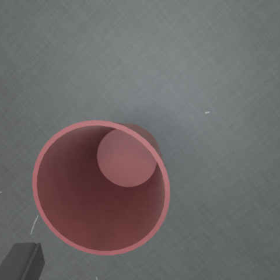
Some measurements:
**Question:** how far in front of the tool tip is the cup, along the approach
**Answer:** 13.5cm

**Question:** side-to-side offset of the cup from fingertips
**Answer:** left 4.9cm

